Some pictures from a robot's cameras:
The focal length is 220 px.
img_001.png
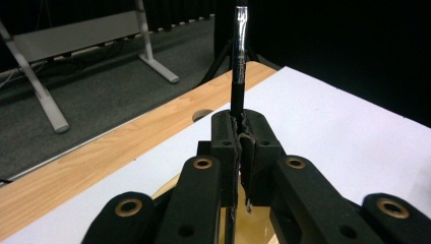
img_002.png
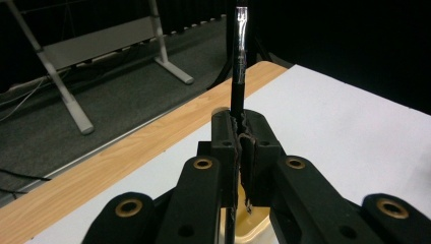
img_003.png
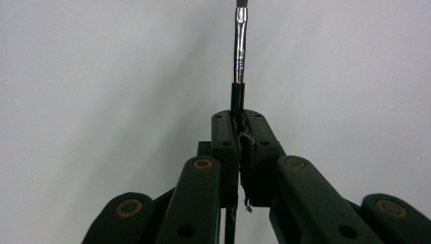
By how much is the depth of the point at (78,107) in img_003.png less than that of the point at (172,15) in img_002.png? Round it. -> 1.98m
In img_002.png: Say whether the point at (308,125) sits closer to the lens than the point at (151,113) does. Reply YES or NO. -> YES
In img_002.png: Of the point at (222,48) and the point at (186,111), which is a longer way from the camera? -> the point at (222,48)
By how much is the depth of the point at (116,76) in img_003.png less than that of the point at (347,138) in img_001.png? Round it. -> 0.18m
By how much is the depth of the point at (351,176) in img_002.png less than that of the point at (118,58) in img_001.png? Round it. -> 1.47m
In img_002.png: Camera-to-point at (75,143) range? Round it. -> about 1.25m
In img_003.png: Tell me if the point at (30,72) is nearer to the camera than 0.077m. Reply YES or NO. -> NO
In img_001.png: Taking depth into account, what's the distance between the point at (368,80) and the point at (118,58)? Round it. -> about 1.71m
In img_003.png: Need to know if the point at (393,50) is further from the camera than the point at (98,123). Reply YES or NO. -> NO
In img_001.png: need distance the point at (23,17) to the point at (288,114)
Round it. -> about 1.75m
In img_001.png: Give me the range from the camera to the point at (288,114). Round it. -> about 0.40m
